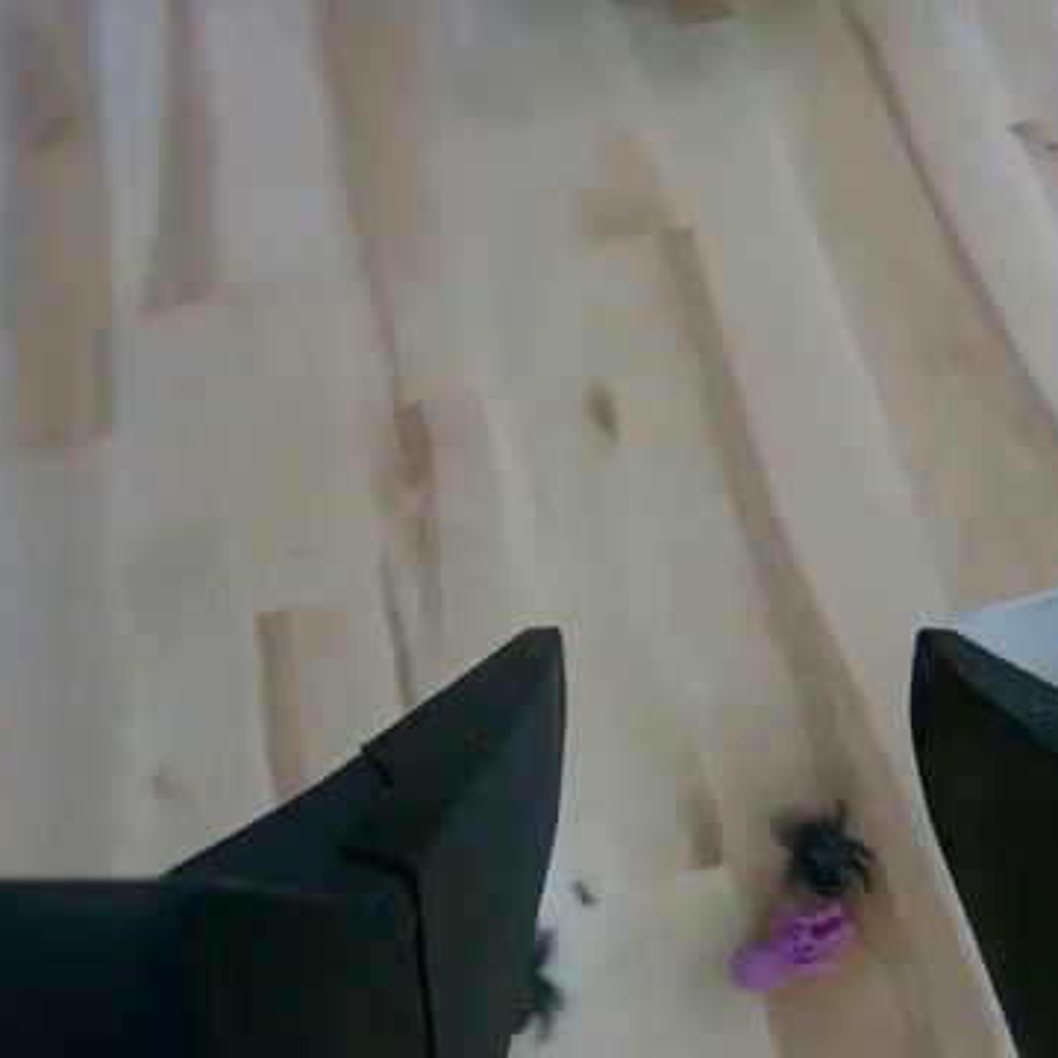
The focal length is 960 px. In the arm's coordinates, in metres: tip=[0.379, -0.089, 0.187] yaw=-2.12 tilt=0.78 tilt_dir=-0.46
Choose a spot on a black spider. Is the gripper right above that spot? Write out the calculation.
Black spider: pixel (830, 856)
Spot straight below the gripper: (751, 844)
Offset right in the picture ≈ 0.022 m
Offset up in the picture ≈ -0.004 m
Picture right, in the arm's axes = (cos(yaw), sin(yaw)) = (cos(-2.12), sin(-2.12)) = (-0.522, -0.853)
Picture up, in the arm's axes = (-sin(yaw), cos(yaw)) = (0.853, -0.522)
Move = offset right * picture right + offset up * picture up = 0.022 * (-0.522, -0.853) + (-0.004) * (0.853, -0.522) = (-0.015, -0.017) m
Target = tip + move = (0.379, -0.089) + (-0.015, -0.017) = (0.364, -0.106) m
Length of the move = sqrt((-0.015)^2 + (-0.017)^2) = 0.023 m
Lined up (within 0.02 m)? 0.023 >= 0.02, so no
